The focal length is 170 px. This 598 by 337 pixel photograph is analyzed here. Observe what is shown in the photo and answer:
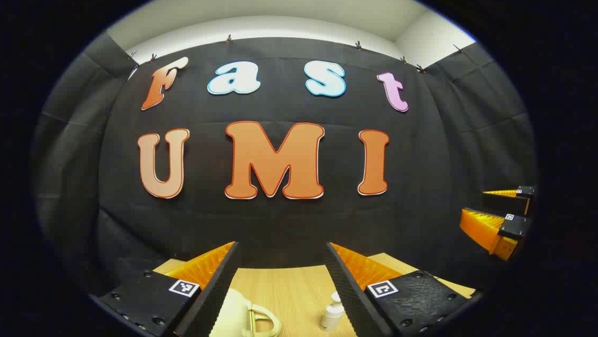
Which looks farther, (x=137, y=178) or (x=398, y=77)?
(x=398, y=77)

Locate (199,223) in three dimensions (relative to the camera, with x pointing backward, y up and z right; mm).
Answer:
(-594, -265, -419)

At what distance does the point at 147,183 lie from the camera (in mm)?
547

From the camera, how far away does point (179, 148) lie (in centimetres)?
58.9

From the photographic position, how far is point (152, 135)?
565 mm

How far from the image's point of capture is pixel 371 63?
2.460 ft

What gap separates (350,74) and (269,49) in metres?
0.442

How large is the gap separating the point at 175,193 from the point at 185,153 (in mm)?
199

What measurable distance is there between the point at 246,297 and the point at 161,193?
60.5 centimetres

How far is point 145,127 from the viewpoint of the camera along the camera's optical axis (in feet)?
1.848

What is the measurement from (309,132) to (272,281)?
72.9 cm

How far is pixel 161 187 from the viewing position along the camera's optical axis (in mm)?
561

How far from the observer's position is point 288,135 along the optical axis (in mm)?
669

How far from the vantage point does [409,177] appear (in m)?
0.748

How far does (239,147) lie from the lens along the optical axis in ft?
2.083

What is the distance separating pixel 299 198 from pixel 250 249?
333mm

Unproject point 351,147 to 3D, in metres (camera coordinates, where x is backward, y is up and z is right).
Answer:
(-0.703, 0.102, 0.227)

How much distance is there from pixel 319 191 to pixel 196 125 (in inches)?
24.10

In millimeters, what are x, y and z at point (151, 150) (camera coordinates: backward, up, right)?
(-562, 103, -670)
